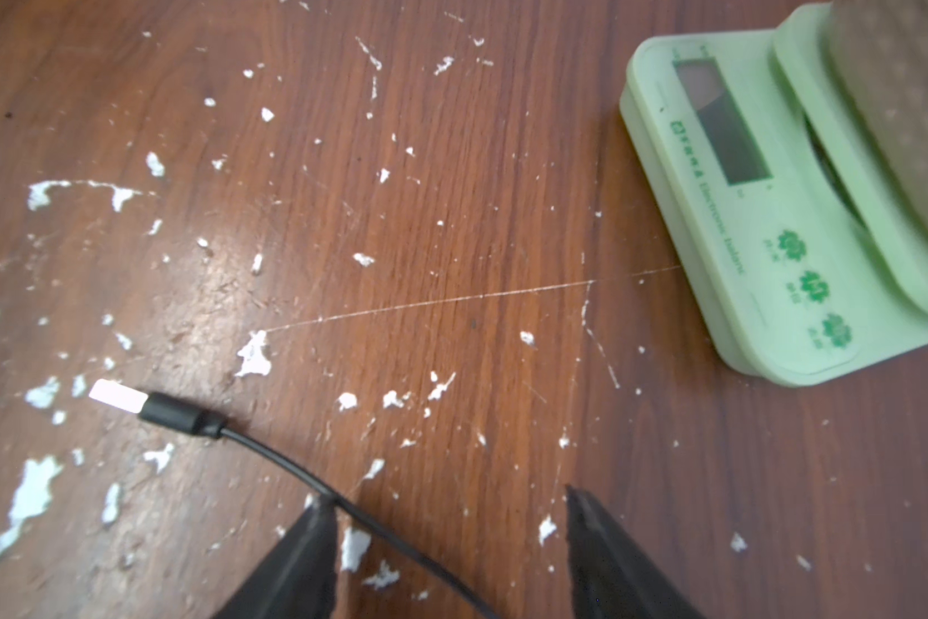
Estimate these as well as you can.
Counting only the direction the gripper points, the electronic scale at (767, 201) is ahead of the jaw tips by 7.4 centimeters.
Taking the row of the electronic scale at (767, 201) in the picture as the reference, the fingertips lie below it.
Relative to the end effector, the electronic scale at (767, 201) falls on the right.
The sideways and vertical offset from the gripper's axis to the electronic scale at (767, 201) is 11.6 centimeters to the right and 5.9 centimeters up.
